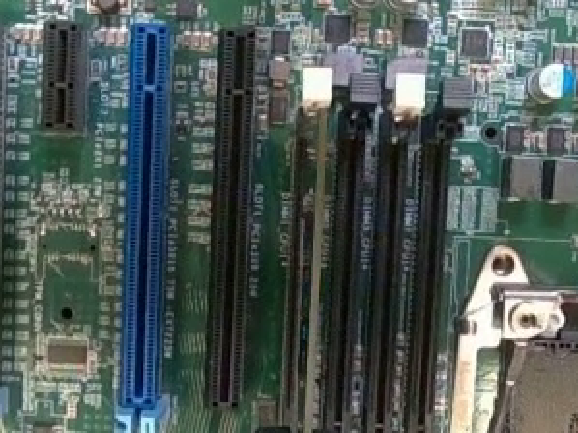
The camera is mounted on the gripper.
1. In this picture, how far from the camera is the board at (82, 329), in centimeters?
Approximately 18.3 cm.
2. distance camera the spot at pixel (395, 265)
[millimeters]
Approximately 186 mm.
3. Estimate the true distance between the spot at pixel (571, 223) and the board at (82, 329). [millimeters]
Approximately 123 mm.
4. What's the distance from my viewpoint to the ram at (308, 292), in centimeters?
Approximately 18.4 cm.
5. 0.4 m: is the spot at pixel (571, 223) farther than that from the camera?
No.
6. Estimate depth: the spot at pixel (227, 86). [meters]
Approximately 0.179 m.
